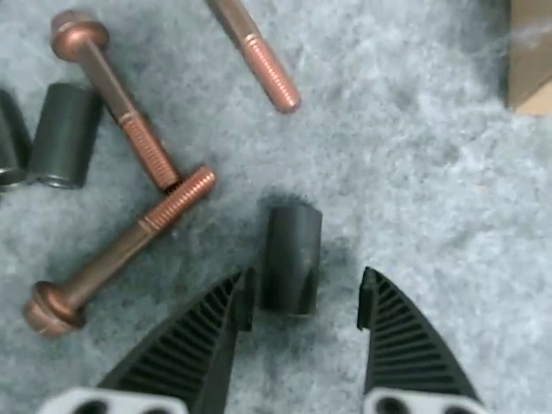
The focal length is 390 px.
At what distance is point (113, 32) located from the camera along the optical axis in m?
0.152

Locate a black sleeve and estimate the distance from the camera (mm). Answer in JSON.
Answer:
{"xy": [291, 257], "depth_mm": 121}

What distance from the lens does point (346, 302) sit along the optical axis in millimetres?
130

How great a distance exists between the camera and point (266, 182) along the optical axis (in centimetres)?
13.9

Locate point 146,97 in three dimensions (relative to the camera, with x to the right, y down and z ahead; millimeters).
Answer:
(-52, -41, 146)

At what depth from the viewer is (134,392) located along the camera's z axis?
77 millimetres

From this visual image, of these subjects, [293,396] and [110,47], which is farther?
[110,47]

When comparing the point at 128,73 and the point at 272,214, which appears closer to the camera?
the point at 272,214

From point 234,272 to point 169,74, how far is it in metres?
0.078

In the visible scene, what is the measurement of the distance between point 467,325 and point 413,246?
30 mm

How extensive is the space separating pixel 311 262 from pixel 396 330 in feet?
0.116

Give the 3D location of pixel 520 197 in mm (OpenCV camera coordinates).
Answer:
(81, -3, 134)

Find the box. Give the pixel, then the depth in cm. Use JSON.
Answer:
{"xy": [530, 52], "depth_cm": 12.8}

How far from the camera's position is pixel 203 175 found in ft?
0.442

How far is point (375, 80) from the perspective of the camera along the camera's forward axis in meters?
0.144

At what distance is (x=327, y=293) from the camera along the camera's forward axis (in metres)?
0.131

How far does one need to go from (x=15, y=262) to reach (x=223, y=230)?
7.4 cm

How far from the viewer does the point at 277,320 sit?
0.130 metres
